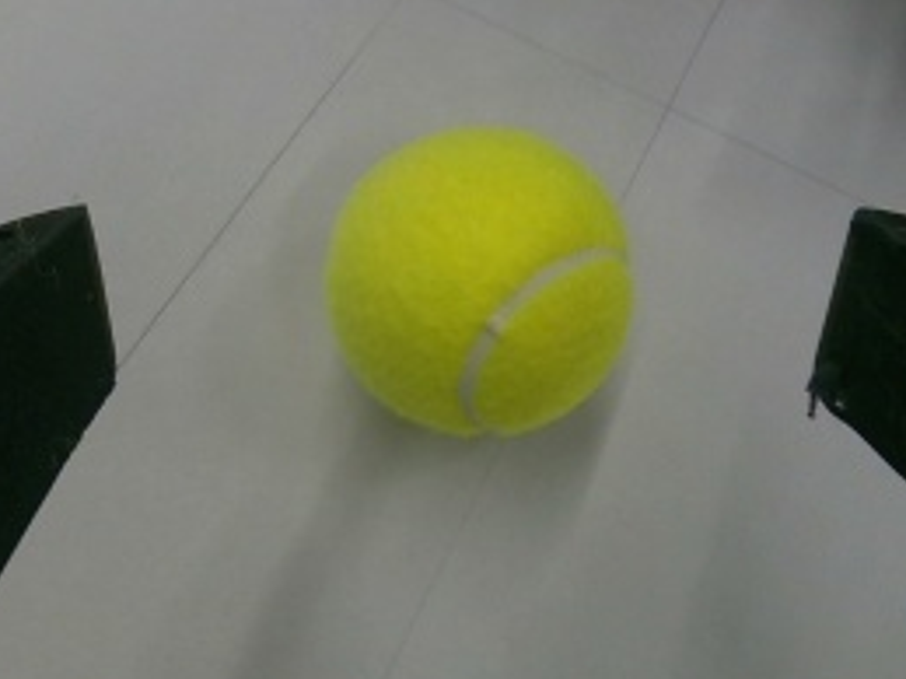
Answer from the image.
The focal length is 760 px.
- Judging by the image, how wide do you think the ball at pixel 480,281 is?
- 2.4 inches
